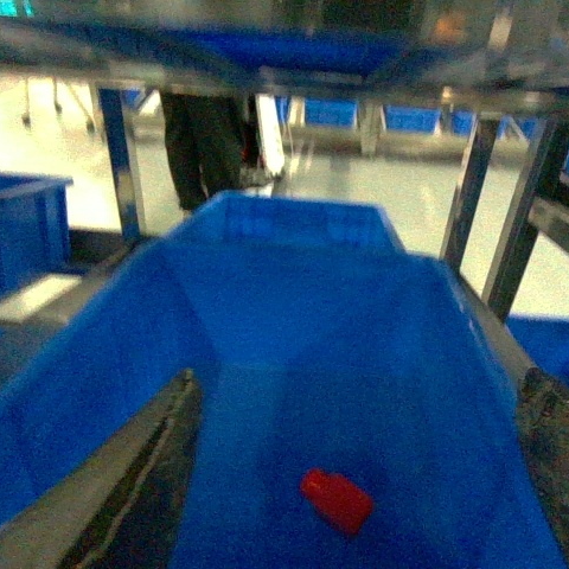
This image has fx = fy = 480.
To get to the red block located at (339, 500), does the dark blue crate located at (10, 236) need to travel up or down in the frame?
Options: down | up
down
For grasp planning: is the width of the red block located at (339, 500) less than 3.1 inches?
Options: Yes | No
Yes
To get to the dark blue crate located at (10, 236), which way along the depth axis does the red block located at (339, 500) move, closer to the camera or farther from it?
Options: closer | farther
farther
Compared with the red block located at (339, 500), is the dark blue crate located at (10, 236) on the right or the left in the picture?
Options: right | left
left
